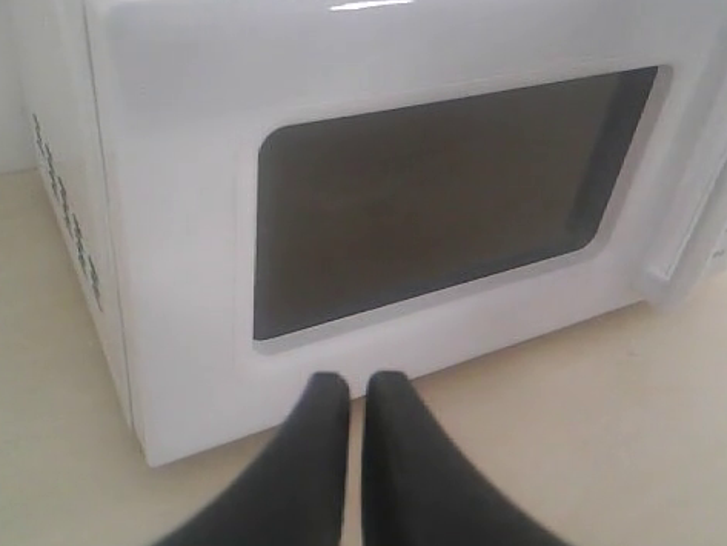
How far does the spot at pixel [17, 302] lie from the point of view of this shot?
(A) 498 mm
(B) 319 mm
A
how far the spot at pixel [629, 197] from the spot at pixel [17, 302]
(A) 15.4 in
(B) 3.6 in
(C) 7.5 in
A
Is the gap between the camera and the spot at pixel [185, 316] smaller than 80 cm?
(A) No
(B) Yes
B
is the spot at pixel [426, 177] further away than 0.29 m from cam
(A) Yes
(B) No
A
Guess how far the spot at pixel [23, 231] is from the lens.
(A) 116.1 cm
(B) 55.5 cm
B
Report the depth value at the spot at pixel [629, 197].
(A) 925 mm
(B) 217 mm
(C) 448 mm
C
